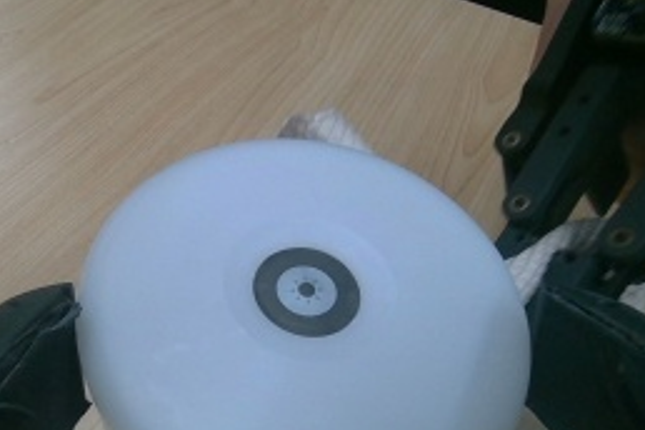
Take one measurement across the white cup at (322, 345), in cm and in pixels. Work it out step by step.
Physical size ≈ 6.8 cm
Endpoints: (105, 423), (508, 280)
Size in the image = sqrt((508 - 105)^2 + (423 - 280)^2) = 428 px
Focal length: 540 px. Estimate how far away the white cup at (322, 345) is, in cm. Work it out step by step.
Distance = focal length * physical size / size in the image = 540 * 6.8 / 428 = 8.6 cm
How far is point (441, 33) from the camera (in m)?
0.386
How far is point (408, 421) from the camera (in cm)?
7.5
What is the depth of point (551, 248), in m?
0.136
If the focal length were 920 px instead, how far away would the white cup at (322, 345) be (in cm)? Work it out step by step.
Distance = focal length * physical size / size in the image = 920 * 6.8 / 428 = 14.6 cm
